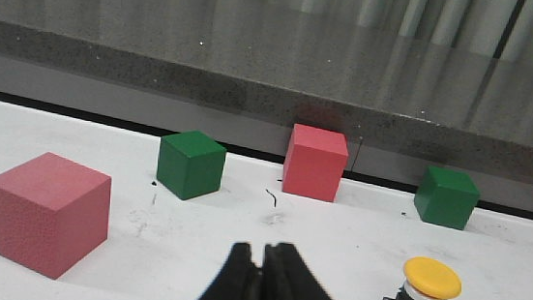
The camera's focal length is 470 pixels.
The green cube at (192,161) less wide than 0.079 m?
Yep

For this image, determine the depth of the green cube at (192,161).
0.446 m

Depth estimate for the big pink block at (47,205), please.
0.314 m

